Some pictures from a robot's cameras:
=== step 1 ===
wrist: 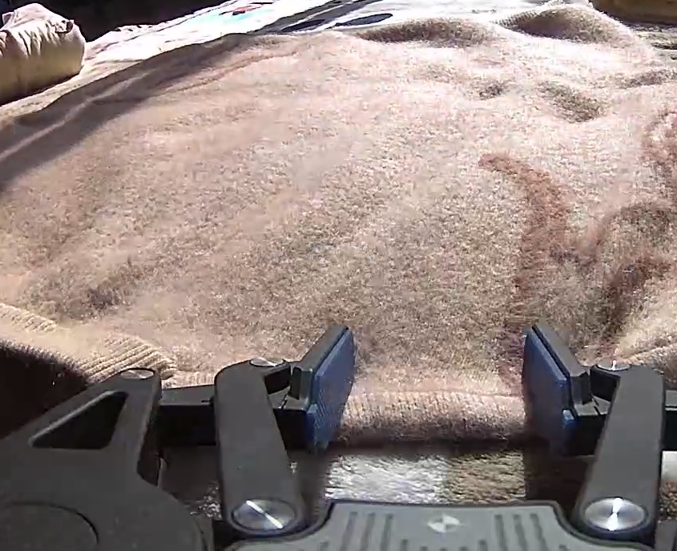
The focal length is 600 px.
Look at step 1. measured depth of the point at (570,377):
96 mm
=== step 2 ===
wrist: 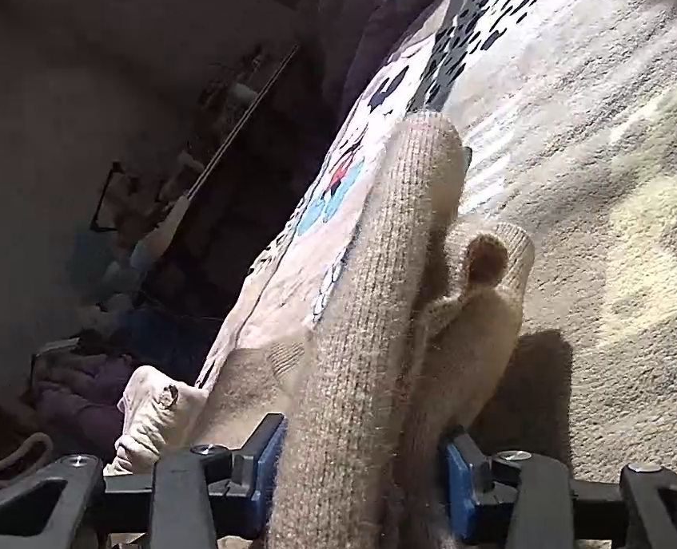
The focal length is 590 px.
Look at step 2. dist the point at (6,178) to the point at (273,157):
973 mm
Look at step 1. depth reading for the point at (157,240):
214 mm
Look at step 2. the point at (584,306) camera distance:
210 mm
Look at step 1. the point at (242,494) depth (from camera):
68 mm
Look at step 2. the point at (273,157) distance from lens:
2082 mm
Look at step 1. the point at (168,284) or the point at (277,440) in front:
the point at (277,440)
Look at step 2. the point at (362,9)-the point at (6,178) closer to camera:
the point at (362,9)
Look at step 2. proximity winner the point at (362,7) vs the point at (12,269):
the point at (362,7)
